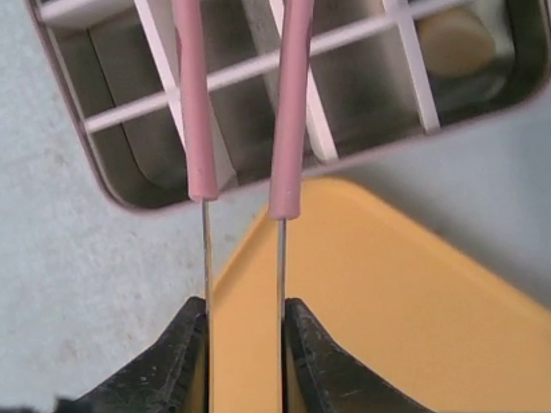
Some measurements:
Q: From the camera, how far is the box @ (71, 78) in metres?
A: around 0.236 m
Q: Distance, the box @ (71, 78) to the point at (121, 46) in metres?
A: around 0.040 m
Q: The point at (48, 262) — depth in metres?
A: around 0.309 m
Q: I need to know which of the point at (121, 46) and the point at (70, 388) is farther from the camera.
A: the point at (70, 388)
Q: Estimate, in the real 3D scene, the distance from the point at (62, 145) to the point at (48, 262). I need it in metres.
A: around 0.066 m
